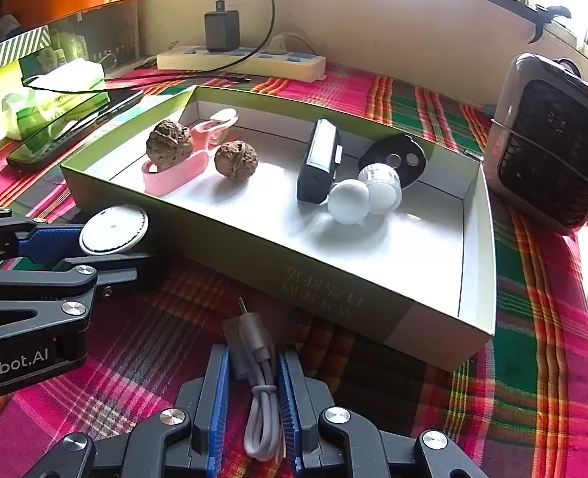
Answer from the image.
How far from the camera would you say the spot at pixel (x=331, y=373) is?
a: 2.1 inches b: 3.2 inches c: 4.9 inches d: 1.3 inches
c: 4.9 inches
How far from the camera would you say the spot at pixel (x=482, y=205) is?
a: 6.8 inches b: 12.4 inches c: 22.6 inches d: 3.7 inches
a: 6.8 inches
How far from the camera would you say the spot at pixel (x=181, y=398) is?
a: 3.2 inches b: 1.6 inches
a: 3.2 inches
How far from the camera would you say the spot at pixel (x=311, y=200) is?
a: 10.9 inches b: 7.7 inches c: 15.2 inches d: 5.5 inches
b: 7.7 inches
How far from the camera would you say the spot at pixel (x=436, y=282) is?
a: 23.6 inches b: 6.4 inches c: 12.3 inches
b: 6.4 inches
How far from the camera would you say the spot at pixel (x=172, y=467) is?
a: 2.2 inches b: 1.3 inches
a: 2.2 inches
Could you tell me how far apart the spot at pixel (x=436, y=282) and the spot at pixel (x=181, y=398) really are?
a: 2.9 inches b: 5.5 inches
b: 5.5 inches
